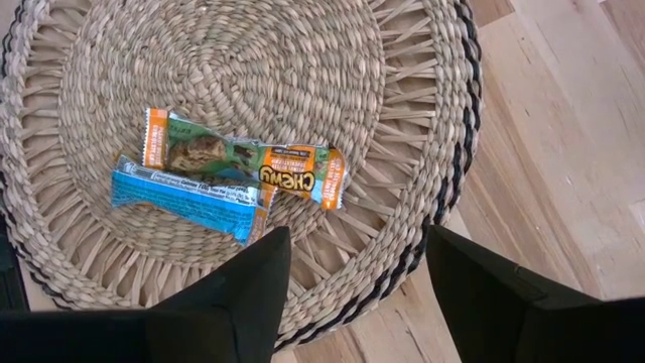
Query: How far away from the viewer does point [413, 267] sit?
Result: It's roughly 0.203 m from the lens.
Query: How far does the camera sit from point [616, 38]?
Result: I'd say 0.200 m.
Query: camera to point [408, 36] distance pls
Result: Around 0.217 m.
